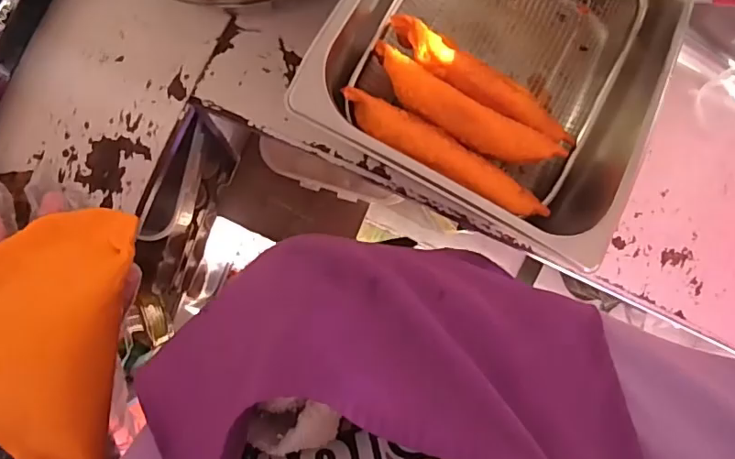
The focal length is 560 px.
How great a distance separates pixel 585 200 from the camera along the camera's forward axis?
1.585ft

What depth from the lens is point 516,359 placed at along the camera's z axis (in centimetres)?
20.8

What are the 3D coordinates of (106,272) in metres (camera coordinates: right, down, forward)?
(-0.148, 0.024, 0.294)

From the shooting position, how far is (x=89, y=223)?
0.304 meters

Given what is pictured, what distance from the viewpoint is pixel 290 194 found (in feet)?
2.598

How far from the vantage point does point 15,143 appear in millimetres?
495

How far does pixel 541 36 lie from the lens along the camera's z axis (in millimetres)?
558

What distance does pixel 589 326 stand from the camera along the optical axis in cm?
23.0

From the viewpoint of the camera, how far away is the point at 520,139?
0.425 meters

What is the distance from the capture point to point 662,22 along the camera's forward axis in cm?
46.0
